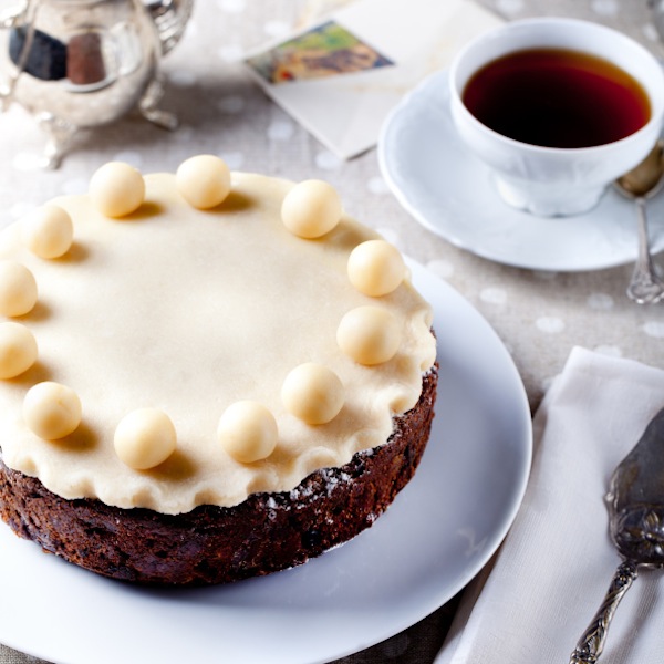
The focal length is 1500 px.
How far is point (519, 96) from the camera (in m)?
0.881
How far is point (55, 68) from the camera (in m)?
0.885
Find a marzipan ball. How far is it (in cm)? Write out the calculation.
Position in the image: (145, 438)
Edges: (120, 457), (169, 419)
Apparent size = sqrt((169 - 120)^2 + (457 - 419)^2) = 62 px
Physical size ≈ 2.7 cm
Depth = focal length * physical size / apparent size = 1500 * 2.7 / 62 = 65.3 cm
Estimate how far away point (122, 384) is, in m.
0.681
